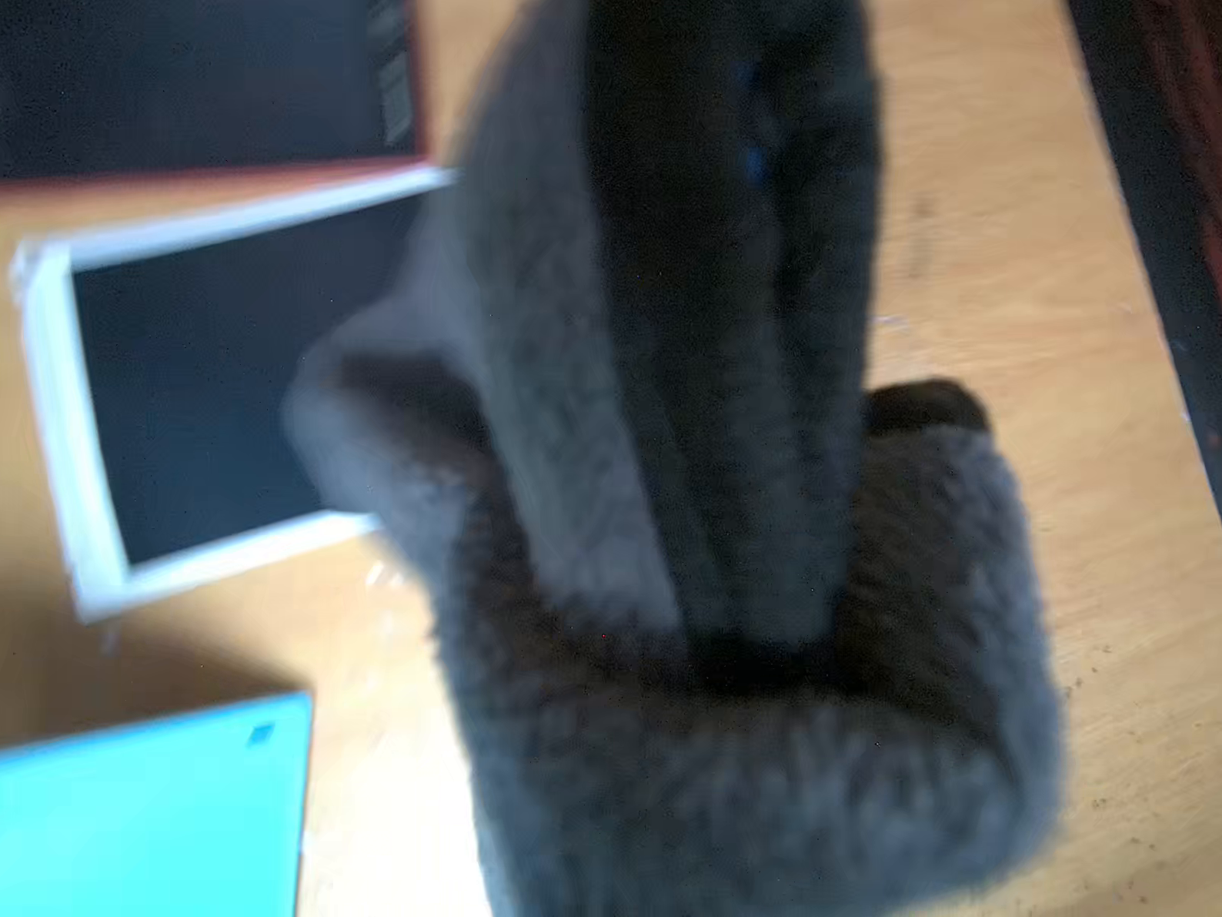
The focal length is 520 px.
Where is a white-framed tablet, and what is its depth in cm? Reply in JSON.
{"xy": [175, 315], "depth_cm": 24.3}
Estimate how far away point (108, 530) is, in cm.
23.4
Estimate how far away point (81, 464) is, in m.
0.24
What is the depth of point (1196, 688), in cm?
27.5
